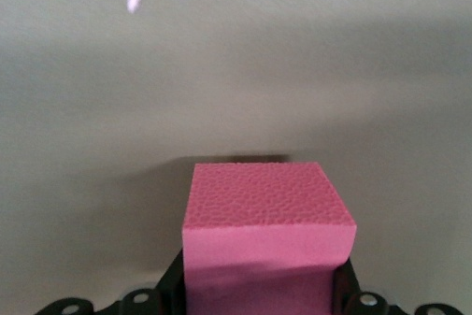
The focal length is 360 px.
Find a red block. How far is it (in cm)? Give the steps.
Location: (268, 228)
Opposite edges: (184, 262), (345, 260)
Size in the image = √((345 − 184)² + (262 − 260)²) = 161 px
Physical size ≈ 5.6 cm
Distance = focal length × physical size ÷ size in the image = 360 × 5.6 ÷ 161 = 12.5 cm
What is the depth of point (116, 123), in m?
0.177
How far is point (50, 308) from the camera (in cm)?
10.5
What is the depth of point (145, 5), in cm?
16.2
